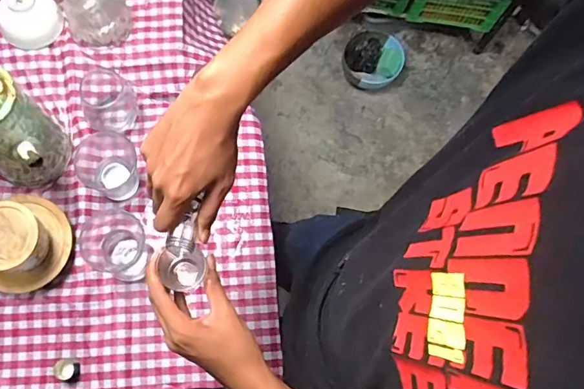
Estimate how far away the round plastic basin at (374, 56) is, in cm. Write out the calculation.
Edges: (341, 61), (406, 61)
Actual span ≈ 23.0 cm
Span in pixels = 406 - 341 = 65 px
Focal length ≈ 460 px
Distance from the camera = focal length * actual span / span in pixels = 460 * 23.0 / 65 = 162.8 cm
